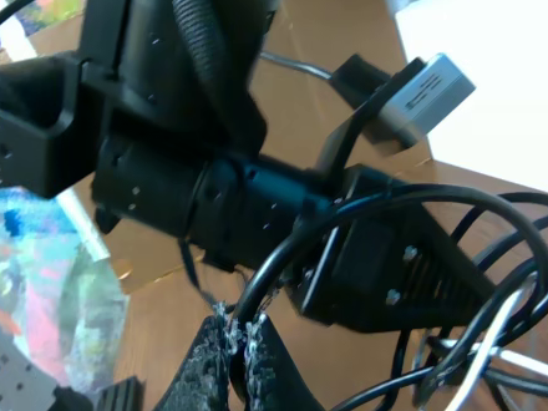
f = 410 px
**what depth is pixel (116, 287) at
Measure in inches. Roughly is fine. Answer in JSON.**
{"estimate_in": 38}

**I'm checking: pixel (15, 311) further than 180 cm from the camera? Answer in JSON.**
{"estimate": false}

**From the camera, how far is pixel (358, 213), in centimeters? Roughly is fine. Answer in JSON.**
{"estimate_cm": 14}

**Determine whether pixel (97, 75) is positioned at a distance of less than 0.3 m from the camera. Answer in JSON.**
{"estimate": true}

